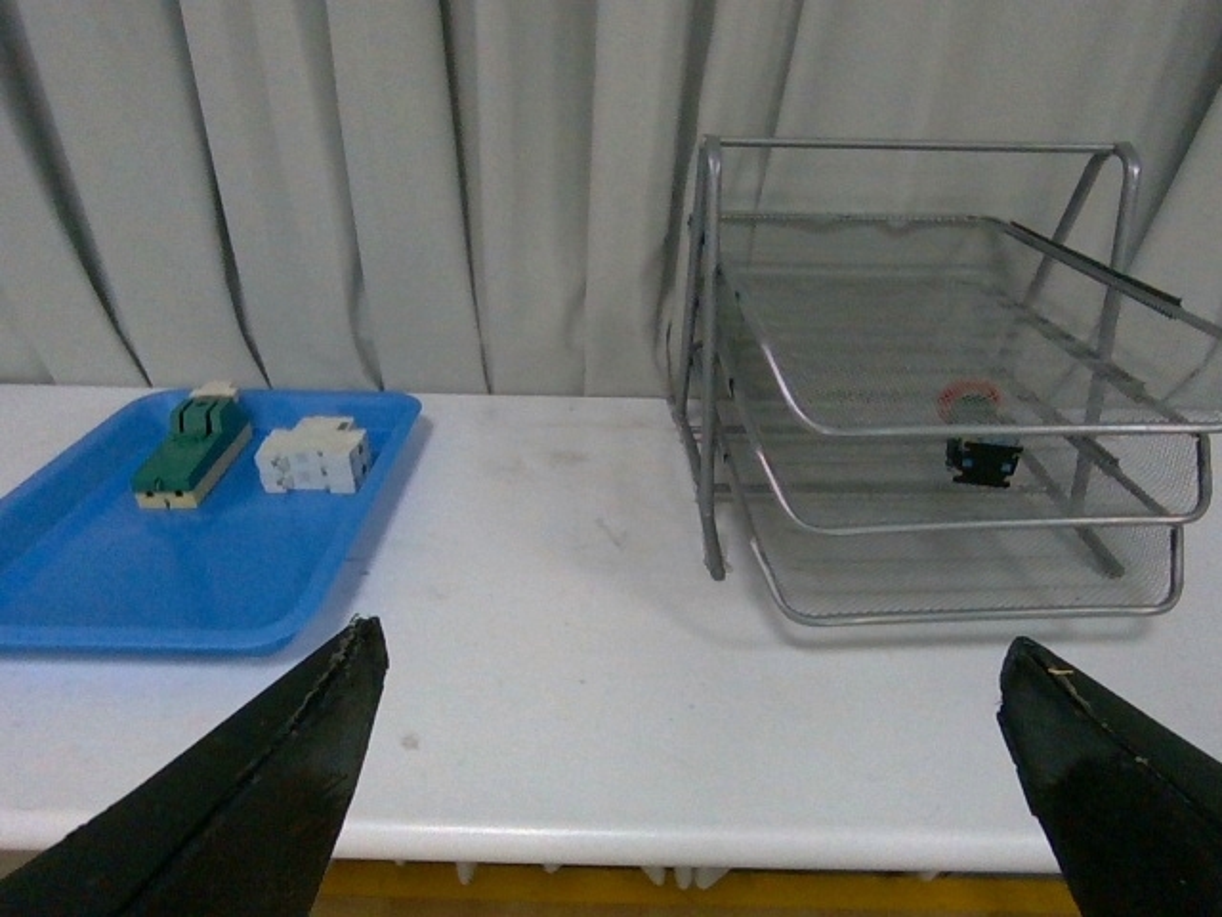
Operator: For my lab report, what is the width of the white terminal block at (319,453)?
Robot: The white terminal block at (319,453): about 8.2 centimeters.
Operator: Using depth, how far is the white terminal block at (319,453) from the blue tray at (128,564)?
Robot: Looks like 14.6 centimeters.
